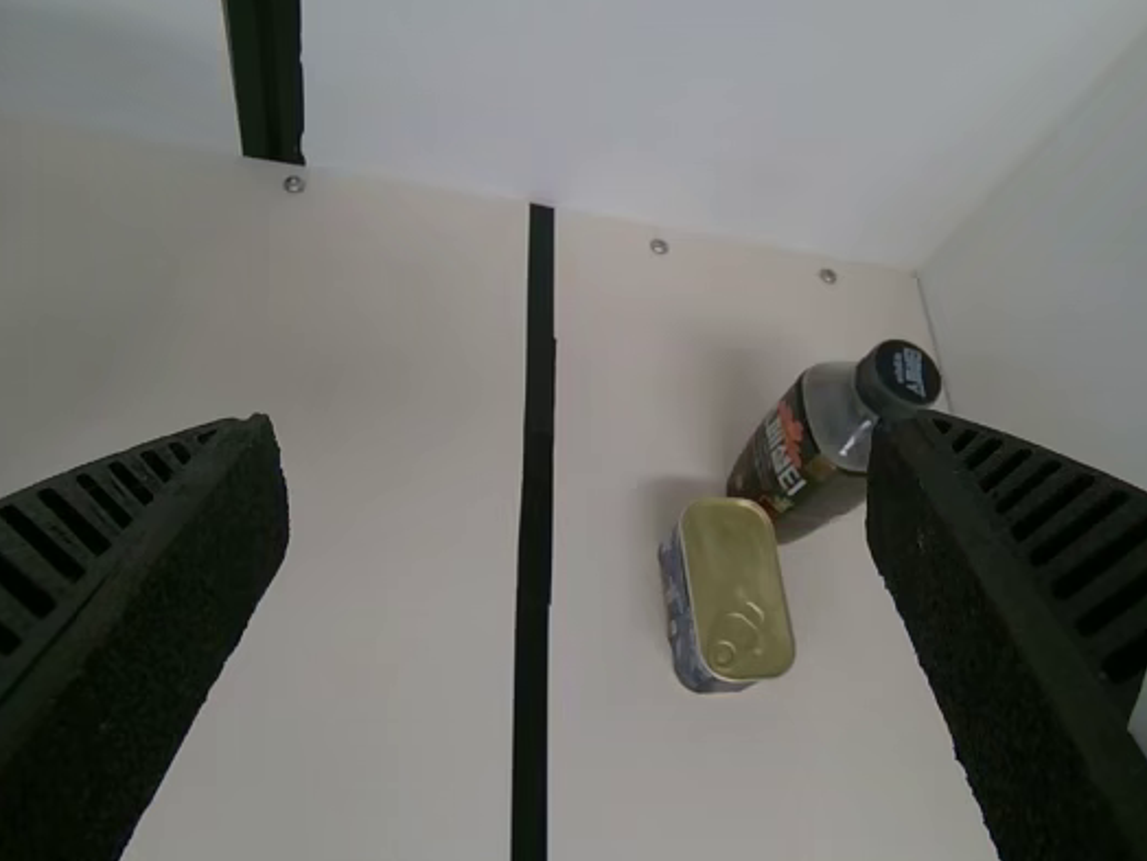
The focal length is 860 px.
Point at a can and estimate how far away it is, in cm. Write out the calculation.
Position in the image: (721, 575)
Endpoints: (706, 501), (739, 688)
Apparent size = sqrt((739 - 706)**2 + (688 - 501)**2) = 190 px
Real size ~ 10.1 cm
Distance from the camera = focal length * real size / apparent size = 860 * 10.1 / 190 = 45.7 cm
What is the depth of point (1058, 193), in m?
0.57
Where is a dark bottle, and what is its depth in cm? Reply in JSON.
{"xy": [804, 458], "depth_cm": 45.1}
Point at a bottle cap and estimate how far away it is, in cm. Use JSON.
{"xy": [896, 377], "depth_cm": 41.7}
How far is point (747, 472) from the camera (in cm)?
51.4
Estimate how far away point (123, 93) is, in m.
0.52
